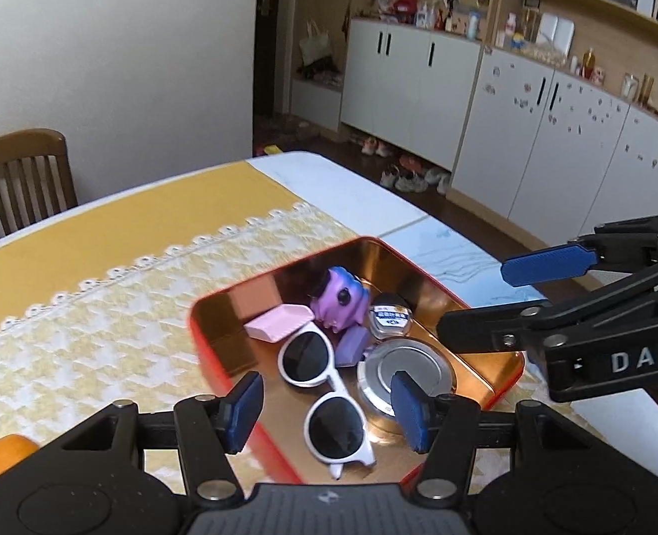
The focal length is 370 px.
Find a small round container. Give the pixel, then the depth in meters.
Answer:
(389, 319), 0.314 meters

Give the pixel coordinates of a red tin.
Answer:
[221, 357]

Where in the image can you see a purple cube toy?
(341,302)

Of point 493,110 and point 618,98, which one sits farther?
point 493,110

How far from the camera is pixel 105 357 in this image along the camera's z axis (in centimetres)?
27.9

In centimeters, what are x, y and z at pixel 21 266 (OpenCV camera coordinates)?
(-38.3, -0.8, 35.2)

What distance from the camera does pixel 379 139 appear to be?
254.8 centimetres

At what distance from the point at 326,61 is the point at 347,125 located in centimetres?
67.5

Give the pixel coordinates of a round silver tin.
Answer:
(406, 367)

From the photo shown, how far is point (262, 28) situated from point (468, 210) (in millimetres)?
2165

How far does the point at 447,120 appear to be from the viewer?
1985mm

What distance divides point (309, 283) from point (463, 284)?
187 millimetres

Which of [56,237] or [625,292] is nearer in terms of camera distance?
[625,292]

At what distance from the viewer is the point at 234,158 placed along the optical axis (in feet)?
4.493

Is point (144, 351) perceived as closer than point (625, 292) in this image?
No

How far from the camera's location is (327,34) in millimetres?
2678

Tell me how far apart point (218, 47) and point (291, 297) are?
3.679ft

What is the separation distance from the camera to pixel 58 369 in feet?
0.850

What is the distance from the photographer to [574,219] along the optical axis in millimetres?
1602

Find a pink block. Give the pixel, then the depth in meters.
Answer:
(279, 322), 0.302 meters

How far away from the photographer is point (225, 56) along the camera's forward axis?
3.626 ft

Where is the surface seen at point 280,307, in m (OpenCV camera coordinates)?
(-0.042, 0.034, 0.318)
